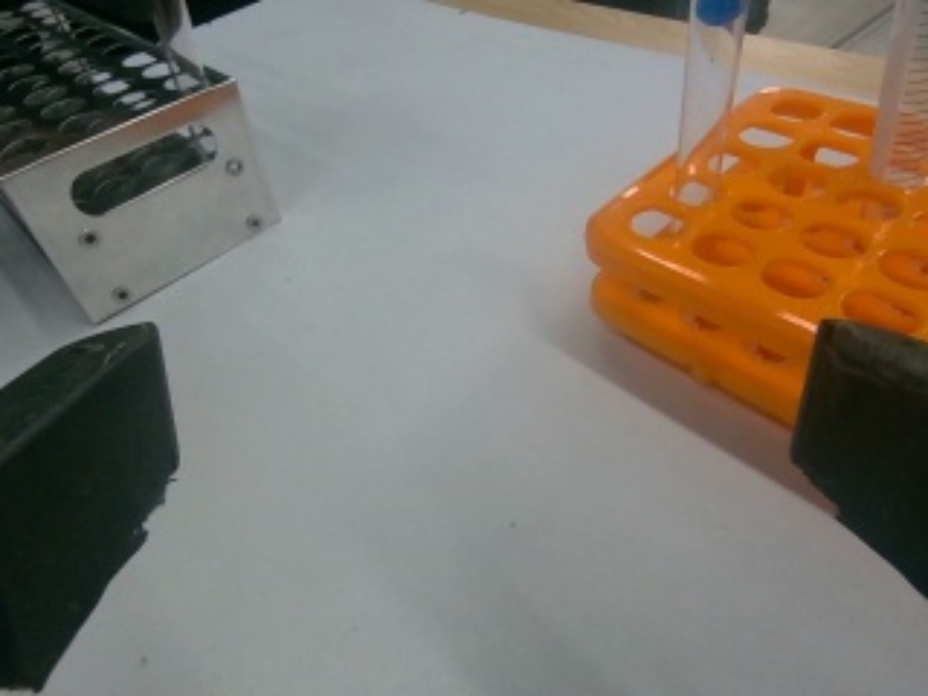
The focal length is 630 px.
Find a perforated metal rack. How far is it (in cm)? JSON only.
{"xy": [97, 129], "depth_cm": 24.8}
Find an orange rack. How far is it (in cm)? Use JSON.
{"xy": [810, 245], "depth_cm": 18.9}
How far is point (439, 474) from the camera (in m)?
0.204
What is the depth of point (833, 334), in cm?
7.7
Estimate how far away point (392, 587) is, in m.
0.180
